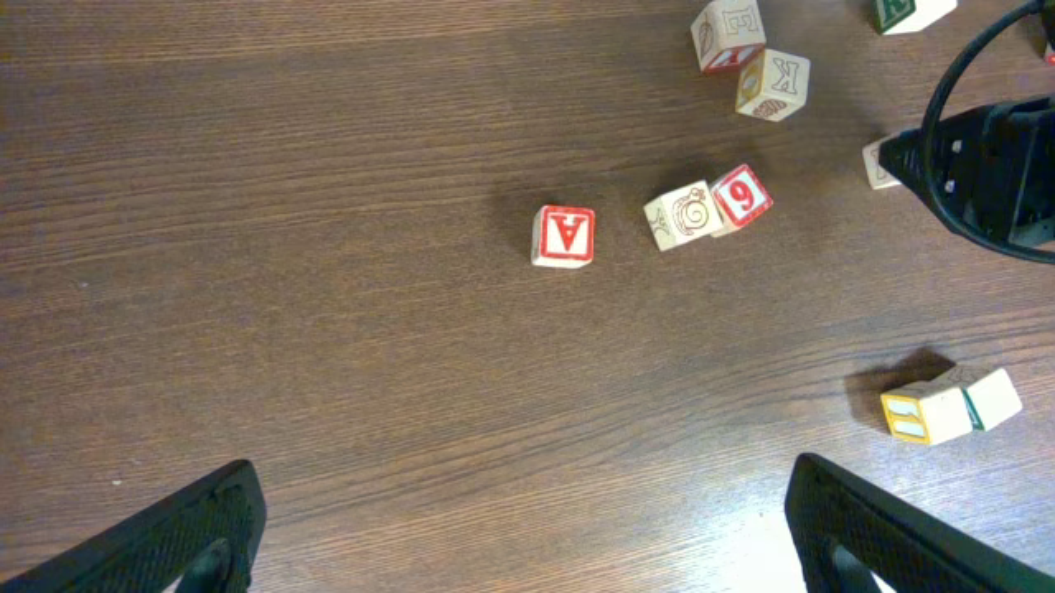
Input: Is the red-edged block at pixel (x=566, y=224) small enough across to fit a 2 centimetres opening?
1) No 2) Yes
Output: 1
